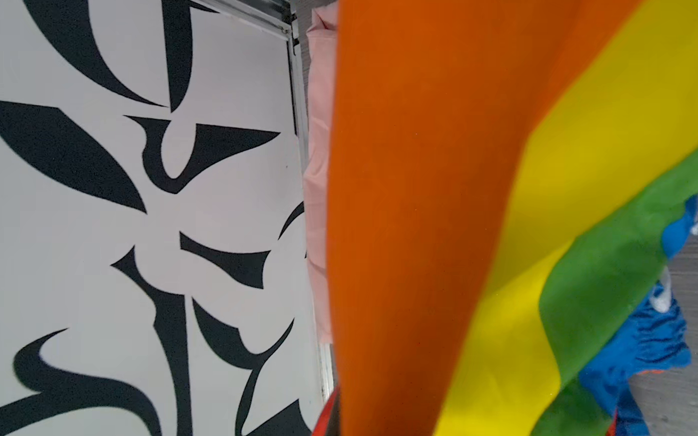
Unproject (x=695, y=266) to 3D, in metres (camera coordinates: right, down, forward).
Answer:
(0.213, 0.028, 0.197)

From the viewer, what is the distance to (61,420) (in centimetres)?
28.8

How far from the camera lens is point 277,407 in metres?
0.442

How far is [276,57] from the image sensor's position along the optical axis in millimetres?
448

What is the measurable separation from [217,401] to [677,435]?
39.5cm

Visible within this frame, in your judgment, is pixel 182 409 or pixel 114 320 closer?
pixel 114 320

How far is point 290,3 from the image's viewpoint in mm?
413

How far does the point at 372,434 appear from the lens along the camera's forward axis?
6.6cm

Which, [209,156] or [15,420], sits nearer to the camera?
[15,420]

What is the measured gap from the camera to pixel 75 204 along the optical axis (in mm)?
294

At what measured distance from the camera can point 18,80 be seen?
0.876ft

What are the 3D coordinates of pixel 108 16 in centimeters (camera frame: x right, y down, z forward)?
(-22.1, -17.5, 31.0)

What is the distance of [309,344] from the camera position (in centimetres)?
48.4

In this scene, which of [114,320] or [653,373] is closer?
[653,373]

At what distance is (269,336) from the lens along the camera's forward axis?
436 mm

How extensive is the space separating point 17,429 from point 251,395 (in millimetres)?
201

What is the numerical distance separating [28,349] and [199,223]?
155 millimetres

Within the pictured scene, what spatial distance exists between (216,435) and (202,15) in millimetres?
433

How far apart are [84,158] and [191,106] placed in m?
0.110

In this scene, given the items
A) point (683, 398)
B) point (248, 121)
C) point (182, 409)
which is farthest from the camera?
point (248, 121)

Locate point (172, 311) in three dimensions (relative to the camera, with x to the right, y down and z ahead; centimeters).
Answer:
(-17.5, 8.5, 35.1)

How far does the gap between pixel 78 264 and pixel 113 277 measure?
28 millimetres

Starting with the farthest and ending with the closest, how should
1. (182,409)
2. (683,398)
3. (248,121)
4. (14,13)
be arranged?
(248,121) → (182,409) → (14,13) → (683,398)
